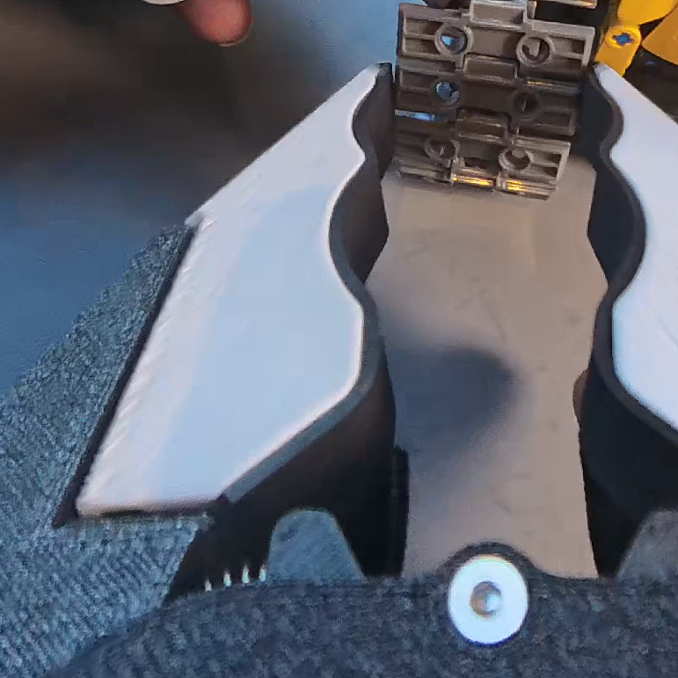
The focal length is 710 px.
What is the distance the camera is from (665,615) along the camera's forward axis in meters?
0.05

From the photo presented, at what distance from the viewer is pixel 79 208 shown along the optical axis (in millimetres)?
182

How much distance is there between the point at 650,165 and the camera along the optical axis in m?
0.09

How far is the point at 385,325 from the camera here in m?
0.17

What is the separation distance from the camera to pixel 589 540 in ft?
0.52

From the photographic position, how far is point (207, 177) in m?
0.18
